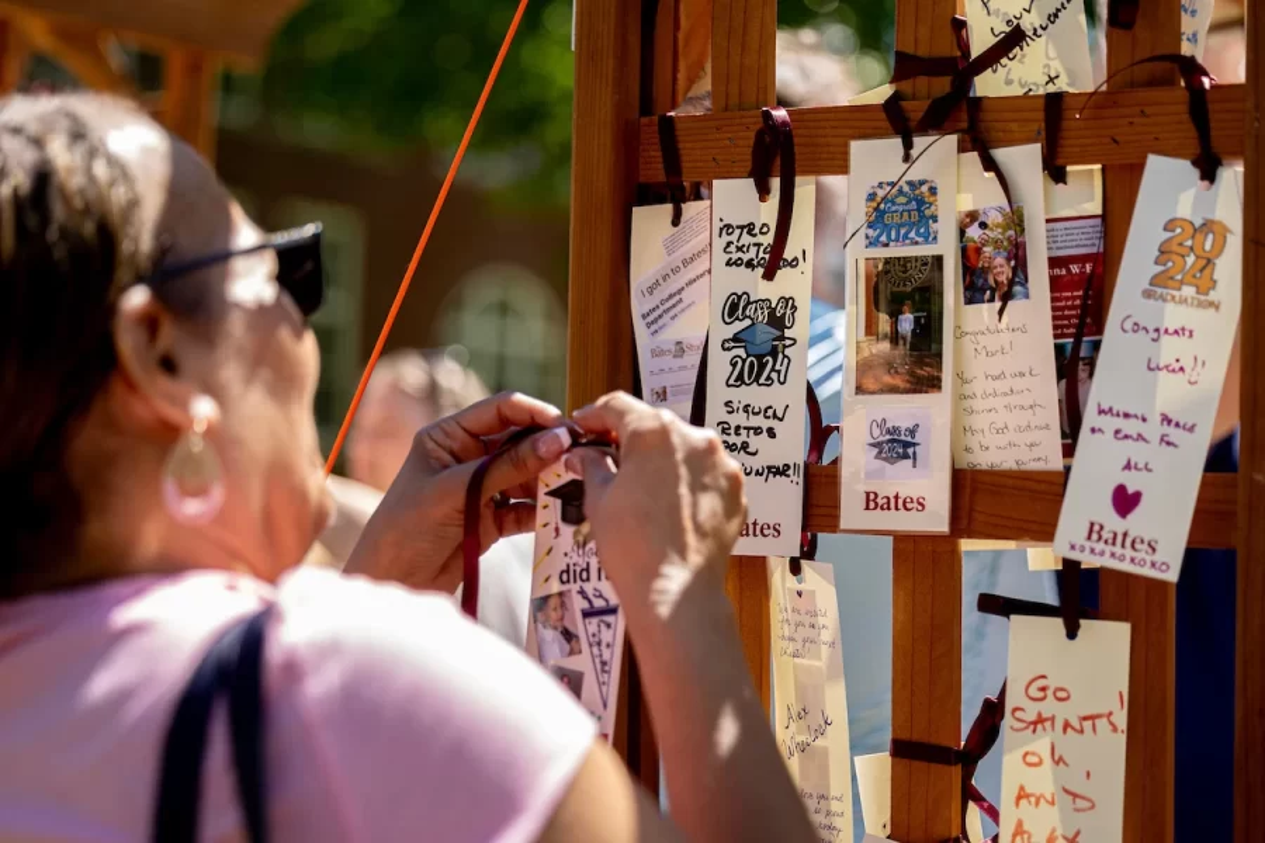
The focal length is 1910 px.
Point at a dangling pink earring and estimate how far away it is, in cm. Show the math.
Pixel: (194, 471)
Edges: (189, 523), (201, 396)
Apparent span = √((201 − 189)² + (523 − 396)²) = 128 px
Physical span ≈ 5.8 cm
Distance from the camera = focal length × physical span ÷ apparent span = 1910 × 5.8 ÷ 128 = 86.5 cm
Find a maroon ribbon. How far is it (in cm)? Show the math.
Pixel: (478, 507)
Edges: (461, 610), (568, 422)
Apparent span = √((568 − 461)² + (610 − 422)²) = 216 px
Physical span ≈ 12.4 cm
Distance from the camera = focal length × physical span ÷ apparent span = 1910 × 12.4 ÷ 216 = 109.6 cm
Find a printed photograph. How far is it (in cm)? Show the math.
Pixel: (901, 326)
Edges: (896, 394), (908, 256)
Apparent span = √((908 − 896)² + (394 − 256)²) = 139 px
Physical span ≈ 7.6 cm
Distance from the camera = focal length × physical span ÷ apparent span = 1910 × 7.6 ÷ 139 = 104.4 cm
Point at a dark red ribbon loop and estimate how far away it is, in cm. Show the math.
Pixel: (762, 174)
Edges: (775, 106), (776, 276)
Apparent span = √((776 − 775)² + (276 − 106)²) = 170 px
Physical span ≈ 9.7 cm
Distance from the camera = focal length × physical span ÷ apparent span = 1910 × 9.7 ÷ 170 = 109.0 cm
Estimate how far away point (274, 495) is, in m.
0.919
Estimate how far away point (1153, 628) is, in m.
1.014
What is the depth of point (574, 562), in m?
1.090
